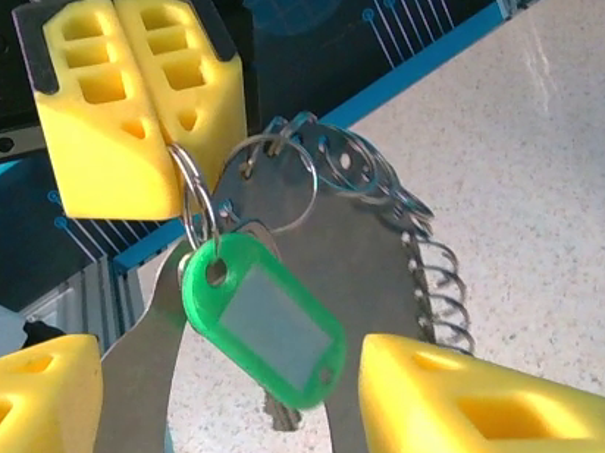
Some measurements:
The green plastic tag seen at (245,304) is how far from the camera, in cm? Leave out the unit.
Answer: 12.1
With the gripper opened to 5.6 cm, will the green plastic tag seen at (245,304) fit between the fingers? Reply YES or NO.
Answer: YES
